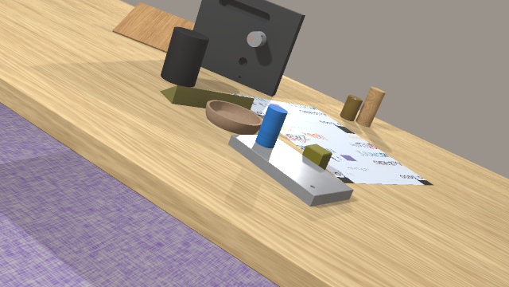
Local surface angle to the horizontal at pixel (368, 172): 0°
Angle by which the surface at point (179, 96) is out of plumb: 0°
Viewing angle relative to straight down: 71°
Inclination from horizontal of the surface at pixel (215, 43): 90°
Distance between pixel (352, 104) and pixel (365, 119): 4.2 centimeters
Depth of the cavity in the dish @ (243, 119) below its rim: 1.3 centimeters
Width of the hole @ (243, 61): 1.7 centimeters
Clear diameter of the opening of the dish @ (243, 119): 7.5 centimeters
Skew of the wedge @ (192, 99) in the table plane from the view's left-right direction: 33°
